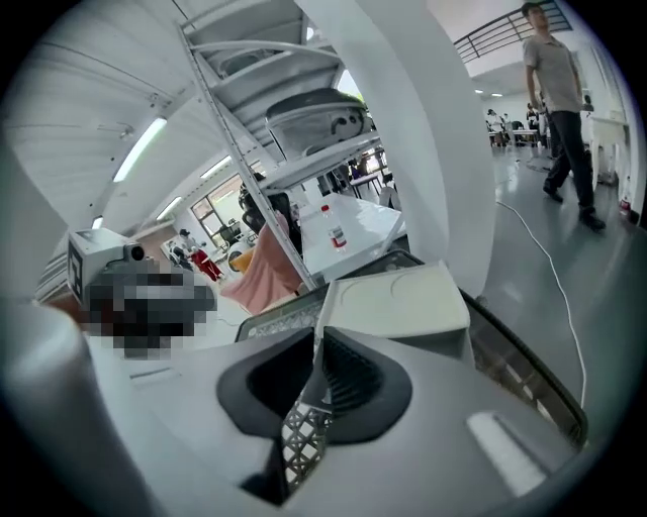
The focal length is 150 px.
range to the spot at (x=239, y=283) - 1.02 meters
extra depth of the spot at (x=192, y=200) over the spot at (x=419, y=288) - 3.59 meters
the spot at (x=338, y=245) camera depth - 0.66 meters
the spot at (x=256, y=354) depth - 0.06 meters
